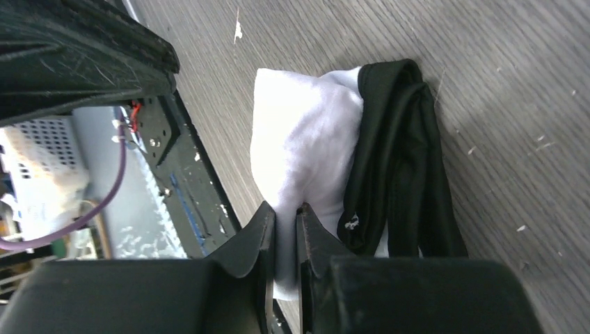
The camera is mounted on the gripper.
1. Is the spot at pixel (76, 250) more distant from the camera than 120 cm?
no
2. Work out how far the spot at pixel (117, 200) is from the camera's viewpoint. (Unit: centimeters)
46.9 cm
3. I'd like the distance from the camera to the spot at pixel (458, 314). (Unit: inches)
1.2 in
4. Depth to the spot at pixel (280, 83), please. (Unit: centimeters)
13.0 cm
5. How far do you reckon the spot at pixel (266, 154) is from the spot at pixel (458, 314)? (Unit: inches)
4.1 in
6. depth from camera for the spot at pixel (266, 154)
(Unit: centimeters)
12.9 cm
